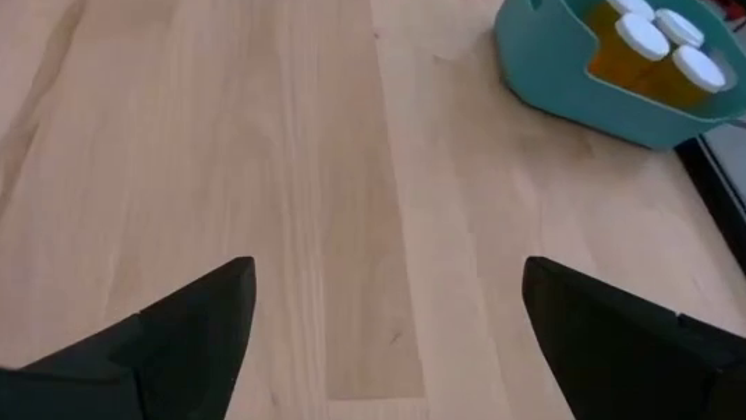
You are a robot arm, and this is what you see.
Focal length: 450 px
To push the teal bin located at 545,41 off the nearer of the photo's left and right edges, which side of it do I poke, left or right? Left
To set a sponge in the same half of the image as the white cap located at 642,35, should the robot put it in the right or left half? Right
